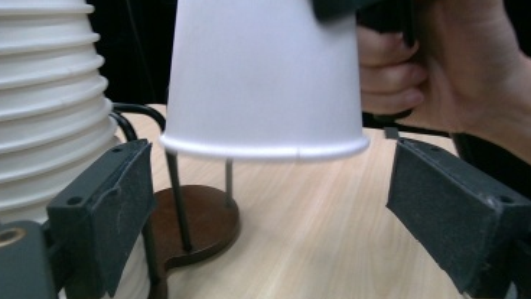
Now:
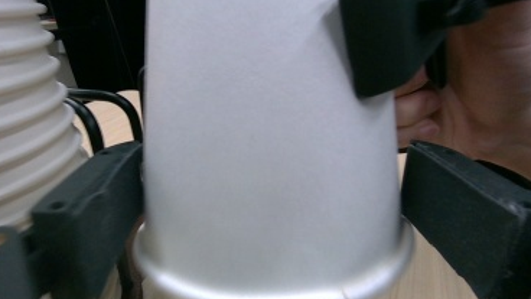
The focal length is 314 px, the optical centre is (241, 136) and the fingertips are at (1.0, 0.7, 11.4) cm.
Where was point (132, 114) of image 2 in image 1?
[161, 123]
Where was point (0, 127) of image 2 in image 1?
[63, 135]
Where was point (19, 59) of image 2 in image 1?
[80, 79]
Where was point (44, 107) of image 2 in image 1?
[94, 119]
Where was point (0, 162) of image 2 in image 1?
[61, 163]
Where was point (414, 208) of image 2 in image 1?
[401, 204]
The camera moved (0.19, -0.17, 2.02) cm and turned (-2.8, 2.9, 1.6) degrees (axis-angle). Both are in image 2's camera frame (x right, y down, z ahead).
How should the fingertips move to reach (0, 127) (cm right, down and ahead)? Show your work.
Same point in image 1: (63, 135)
Lens distortion: small
Corrected for the turn = (63, 135) rotated by (2.8, -2.9, -1.6) degrees = (41, 125)
Shift in x = 41 - 0 = 41 px
Pixels from centre = 41 - 241 = -200 px
Depth = (focal length * move right - pixels from centre * move ahead) / shift = (314 * 0.19 - (-200) * 2.02) / 41 = (59.66 - (-404)) / 41 = 463.66 / 41 = 11.3 cm
Right of the camera = (x - centre x) * depth / focal length = (0 - 241) * 11.3 / 314 = -8.7 cm
Down from the camera = (y - centre y) * depth / focal length = (127 - 136) * 11.3 / 314 = -0.3 cm
Offset = (right, down, depth) - fingertips = (-8.7, -0.3, 11.3) - (1.0, 0.7, 11.4) = (-9.7, -1.0, -0.1) cm
Would closing now pinch that exact spot? no
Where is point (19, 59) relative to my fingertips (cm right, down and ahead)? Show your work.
Same point in image 1: (80, 79)
Lens distortion: small
Corrected for the turn = (80, 79) rotated by (2.8, -2.9, -1.6) degrees = (56, 66)
Shift in x = 56 - 19 = 37 px
Pixels from centre = 56 - 241 = -185 px
Depth = (focal length * move right - pixels from centre * move ahead) / shift = (314 * 0.19 - (-185) * 2.02) / 37 = (59.66 - (-373.7)) / 37 = 433.36 / 37 = 11.7 cm
Right of the camera = (x - centre x) * depth / focal length = (19 - 241) * 11.7 / 314 = -8.3 cm
Down from the camera = (y - centre y) * depth / focal length = (59 - 136) * 11.7 / 314 = -2.9 cm
Offset = (right, down, depth) - fingertips = (-8.3, -2.9, 11.7) - (1.0, 0.7, 11.4) = (-9.3, -3.6, 0.3) cm
Would closing now pinch that exact spot? no
